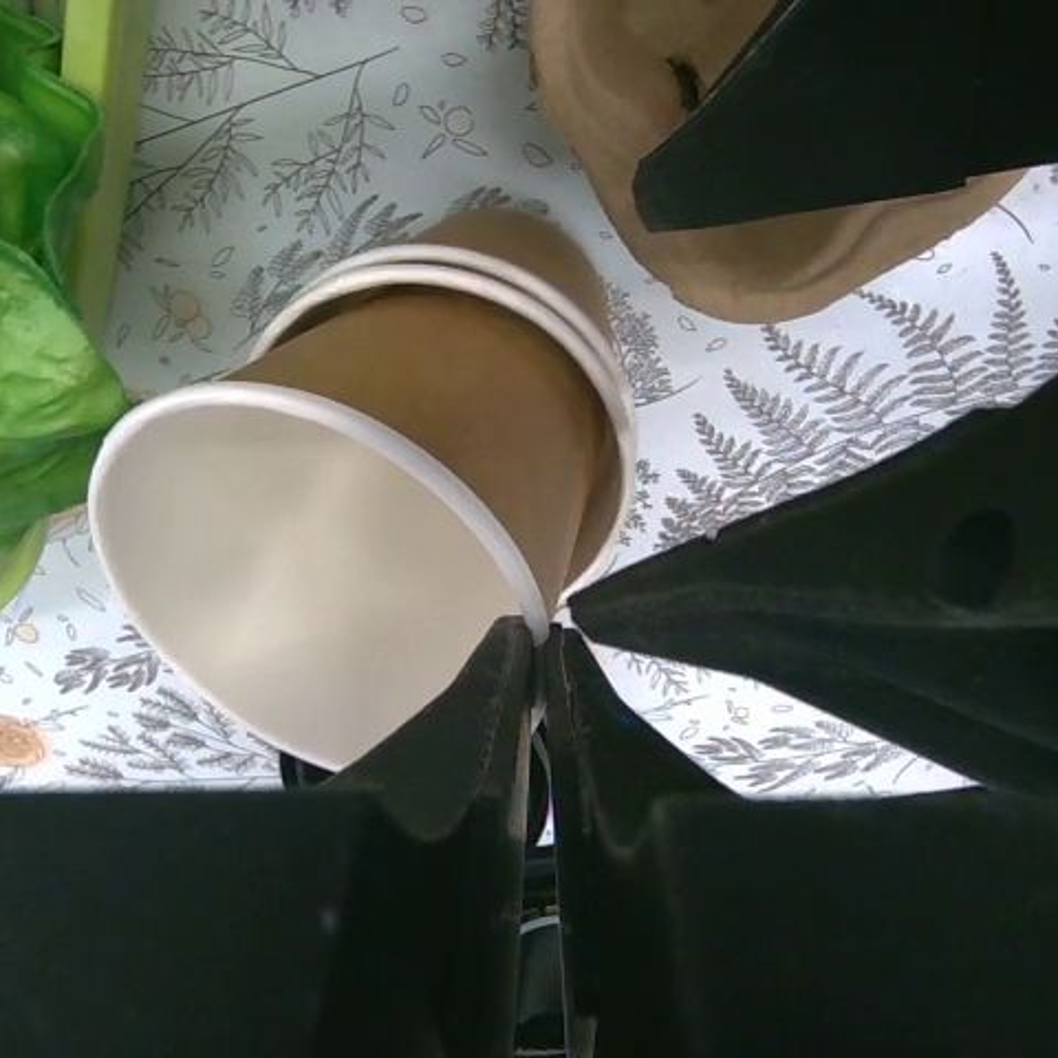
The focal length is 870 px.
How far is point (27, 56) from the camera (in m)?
0.166
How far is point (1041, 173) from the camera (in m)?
0.254
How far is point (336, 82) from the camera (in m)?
0.245
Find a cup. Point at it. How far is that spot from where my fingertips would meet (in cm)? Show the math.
Where the fingertips would meet: pixel (539, 641), depth ≈ 14.9 cm
Cup: pixel (322, 519), depth ≈ 19.5 cm
Ahead = object depth - fingertip depth = 19.5 - 14.9 = 4.6 cm
Right of the fingertips ≈ -4.9 cm
Down from the fingertips ≈ -2.2 cm
Total distance = sqrt(ahead^2 + right^2 + down^2) = sqrt(4.6^2 + (-4.9)^2 + (-2.2)^2) = 7.1 cm
